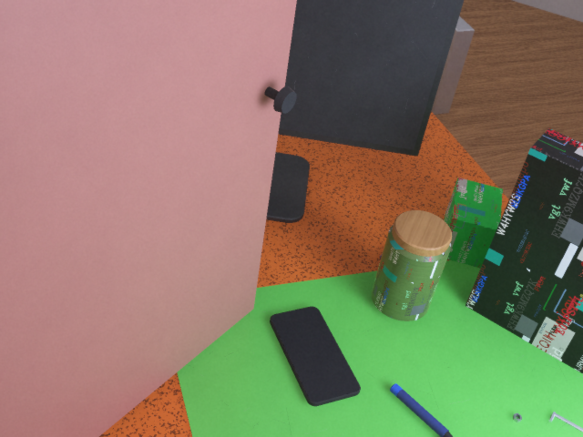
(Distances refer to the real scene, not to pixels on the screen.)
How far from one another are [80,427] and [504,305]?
0.575m

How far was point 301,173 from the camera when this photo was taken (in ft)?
4.084

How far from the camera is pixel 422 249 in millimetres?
946

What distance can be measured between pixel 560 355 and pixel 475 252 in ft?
0.637

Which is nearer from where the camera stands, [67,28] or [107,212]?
[67,28]

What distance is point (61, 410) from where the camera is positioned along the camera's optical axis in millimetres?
751

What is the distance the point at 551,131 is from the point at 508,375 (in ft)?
1.058

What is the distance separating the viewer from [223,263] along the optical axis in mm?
877

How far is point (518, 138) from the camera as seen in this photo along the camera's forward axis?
8.895 ft

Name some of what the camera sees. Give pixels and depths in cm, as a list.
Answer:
- phone [314, 356]: 96.1 cm

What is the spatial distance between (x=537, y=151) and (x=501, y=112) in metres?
2.037

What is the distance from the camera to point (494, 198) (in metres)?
1.141

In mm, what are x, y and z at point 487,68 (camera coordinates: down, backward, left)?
(-616, -3083, -807)

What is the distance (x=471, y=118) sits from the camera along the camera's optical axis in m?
2.773

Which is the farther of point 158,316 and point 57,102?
point 158,316

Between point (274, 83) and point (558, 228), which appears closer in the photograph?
point (274, 83)

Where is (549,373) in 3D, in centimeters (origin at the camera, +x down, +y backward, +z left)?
(20.7, -100.0, -34.4)

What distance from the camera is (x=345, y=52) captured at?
3.447 feet
